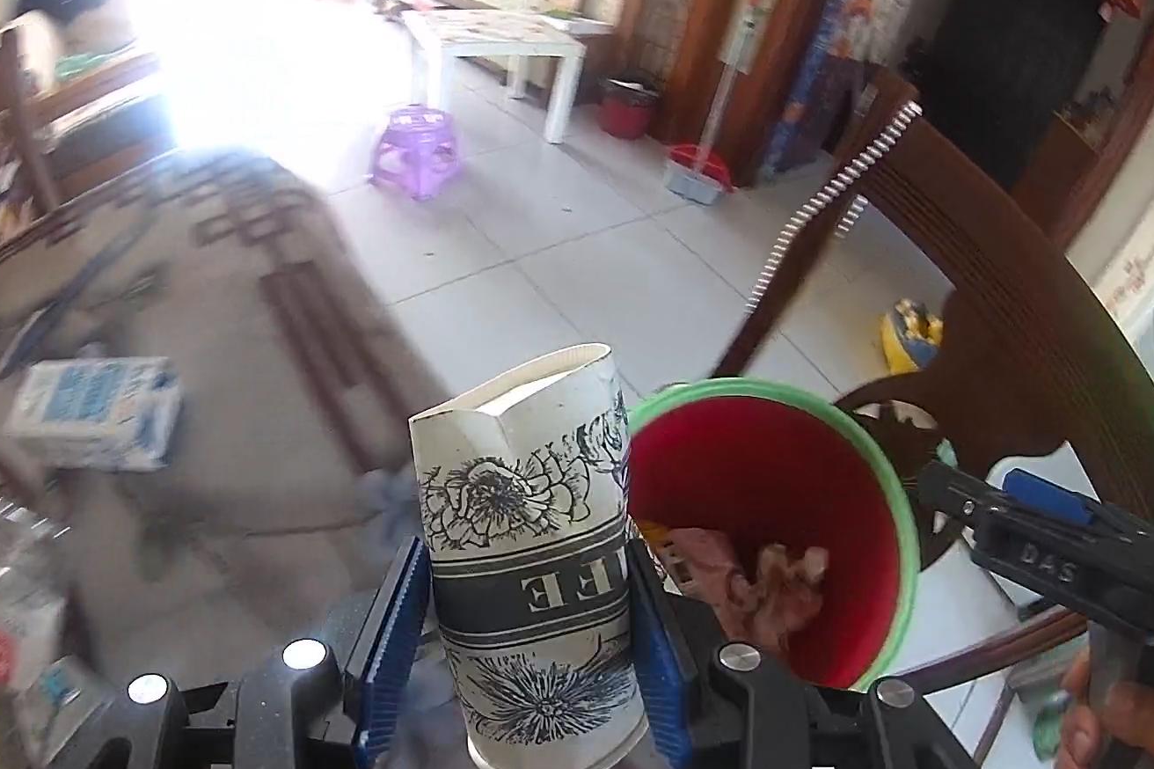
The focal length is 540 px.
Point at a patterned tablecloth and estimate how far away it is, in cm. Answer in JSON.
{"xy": [243, 357], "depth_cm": 30.4}
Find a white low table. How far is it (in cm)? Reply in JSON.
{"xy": [515, 40], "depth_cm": 153.1}
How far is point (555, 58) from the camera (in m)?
1.911
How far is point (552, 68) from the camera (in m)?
1.963
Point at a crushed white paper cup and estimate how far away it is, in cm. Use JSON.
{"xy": [529, 560], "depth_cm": 9.6}
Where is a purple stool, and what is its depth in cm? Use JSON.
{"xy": [419, 146], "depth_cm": 152.8}
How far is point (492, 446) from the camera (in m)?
0.097
